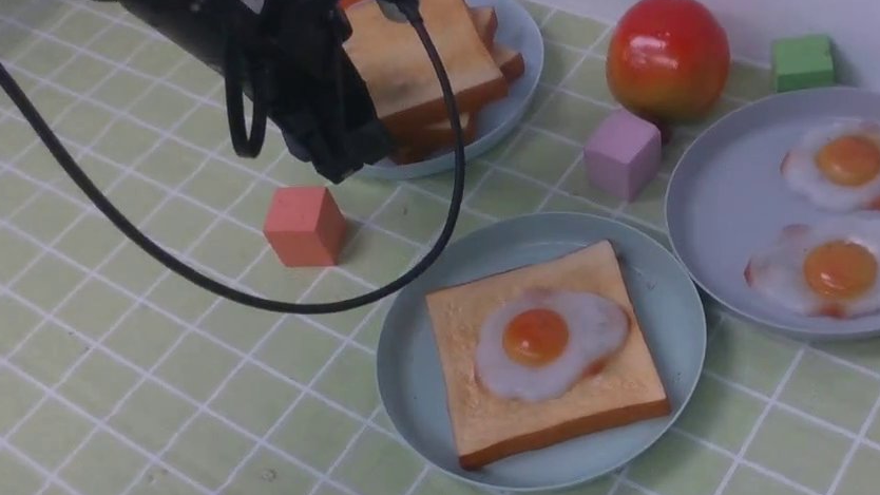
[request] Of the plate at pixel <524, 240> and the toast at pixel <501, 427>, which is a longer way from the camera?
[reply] The plate
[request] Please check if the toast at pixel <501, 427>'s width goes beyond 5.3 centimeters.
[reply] Yes
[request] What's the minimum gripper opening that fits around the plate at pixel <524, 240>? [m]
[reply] 0.188 meters
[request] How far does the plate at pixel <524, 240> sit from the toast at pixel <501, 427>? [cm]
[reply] 14.5 centimeters
